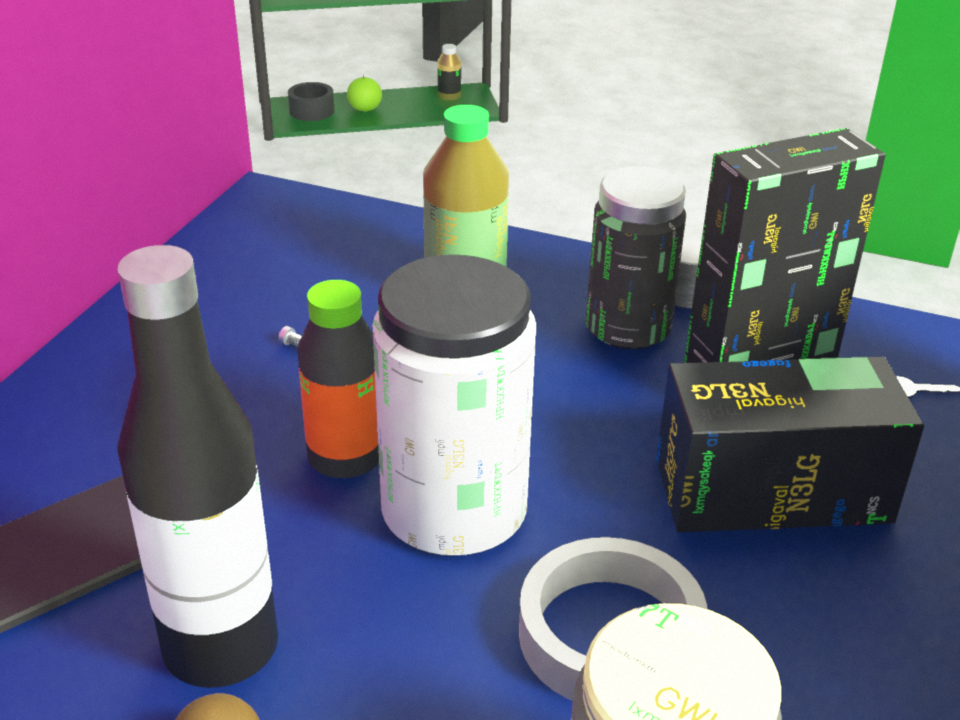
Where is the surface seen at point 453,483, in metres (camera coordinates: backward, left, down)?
(-0.644, 0.014, 0.066)

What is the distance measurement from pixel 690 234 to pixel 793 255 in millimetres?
1599

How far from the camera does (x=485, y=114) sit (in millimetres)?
813

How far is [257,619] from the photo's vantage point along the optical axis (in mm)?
598

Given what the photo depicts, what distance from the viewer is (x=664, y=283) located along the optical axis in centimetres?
81.2

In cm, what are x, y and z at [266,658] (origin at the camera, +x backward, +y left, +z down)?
(-61.9, 10.9, 15.2)

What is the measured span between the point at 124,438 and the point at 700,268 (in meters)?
0.38

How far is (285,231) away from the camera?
3.177ft

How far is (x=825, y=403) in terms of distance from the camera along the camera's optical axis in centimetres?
67.7

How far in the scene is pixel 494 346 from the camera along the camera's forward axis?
601 millimetres

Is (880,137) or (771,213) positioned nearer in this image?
(771,213)

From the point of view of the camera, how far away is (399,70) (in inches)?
114.59

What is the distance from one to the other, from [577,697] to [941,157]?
6.103 feet

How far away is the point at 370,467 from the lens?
2.424 ft

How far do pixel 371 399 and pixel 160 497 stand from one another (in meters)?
0.20

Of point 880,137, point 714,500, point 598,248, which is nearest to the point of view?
point 714,500

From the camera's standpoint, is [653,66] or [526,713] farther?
[653,66]
